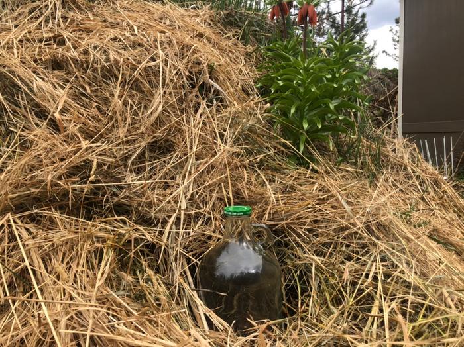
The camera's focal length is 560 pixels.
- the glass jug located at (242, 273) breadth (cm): 15.9
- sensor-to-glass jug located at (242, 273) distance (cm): 109.1
